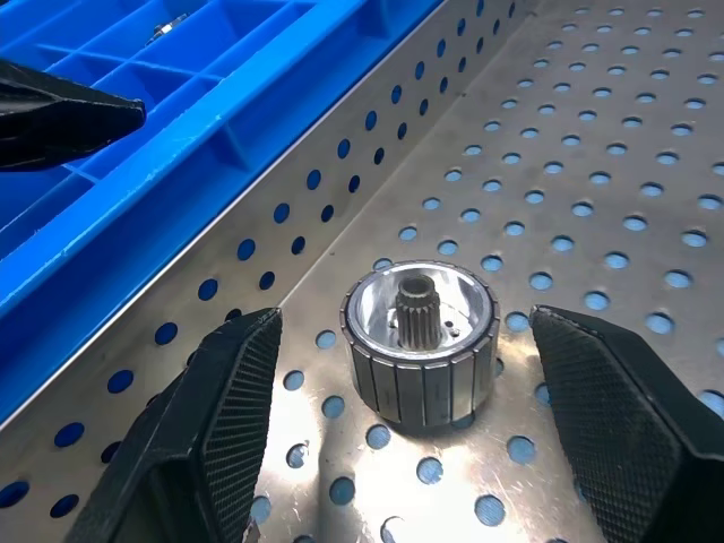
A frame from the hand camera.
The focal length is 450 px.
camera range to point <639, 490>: 2.5 inches.
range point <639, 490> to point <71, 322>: 4.4 inches.
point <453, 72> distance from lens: 7.6 inches.
